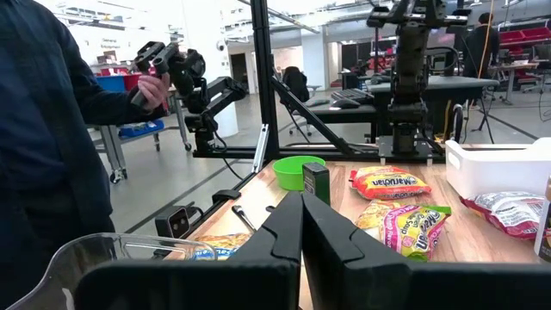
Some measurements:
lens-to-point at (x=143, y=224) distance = 7.4 ft.
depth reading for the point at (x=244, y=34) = 14.4 ft.
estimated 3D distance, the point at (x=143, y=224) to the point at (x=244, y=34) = 10.9 ft.
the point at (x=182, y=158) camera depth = 12.7 ft.
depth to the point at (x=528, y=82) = 15.7 ft.
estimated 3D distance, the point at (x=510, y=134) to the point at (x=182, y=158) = 13.9 ft.
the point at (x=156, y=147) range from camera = 14.5 ft.
